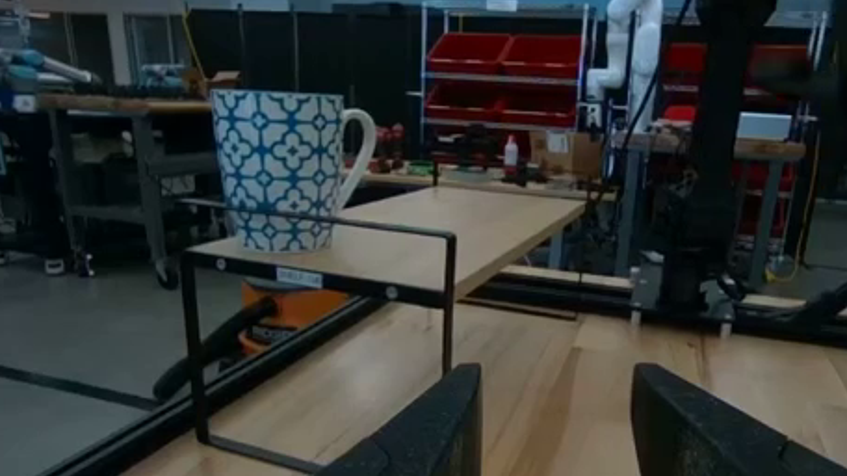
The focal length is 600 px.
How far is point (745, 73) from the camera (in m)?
0.64
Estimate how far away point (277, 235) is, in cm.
40.5
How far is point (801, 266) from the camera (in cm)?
350.9
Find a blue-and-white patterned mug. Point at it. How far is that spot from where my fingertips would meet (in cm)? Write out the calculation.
Where the fingertips would meet: at (569, 398), depth ≈ 11.0 cm
Blue-and-white patterned mug: at (279, 129), depth ≈ 38.2 cm
Forward = object depth - fingertip depth = 38.2 - 11.0 = 27.2 cm
Right of the fingertips ≈ -15.9 cm
Down from the fingertips ≈ -12.3 cm
Straight-line distance = sqrt(forward^2 + right^2 + down^2) = sqrt(27.2^2 + (-15.9)^2 + (-12.3)^2) = 33.8 cm
